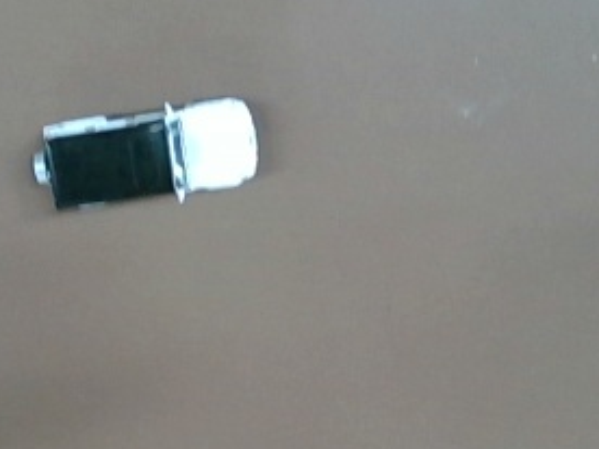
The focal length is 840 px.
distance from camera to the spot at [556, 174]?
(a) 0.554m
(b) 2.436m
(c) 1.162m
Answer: (a)
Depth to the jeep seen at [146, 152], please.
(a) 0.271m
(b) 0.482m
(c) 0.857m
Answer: (b)
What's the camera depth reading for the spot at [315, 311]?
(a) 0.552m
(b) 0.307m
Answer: (a)
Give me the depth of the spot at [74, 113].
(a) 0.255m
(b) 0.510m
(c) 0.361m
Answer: (b)
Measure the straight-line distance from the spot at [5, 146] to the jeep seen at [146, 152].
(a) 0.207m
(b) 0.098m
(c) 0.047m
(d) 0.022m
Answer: (b)
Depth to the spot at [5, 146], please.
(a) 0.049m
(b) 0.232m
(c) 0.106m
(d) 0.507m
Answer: (d)
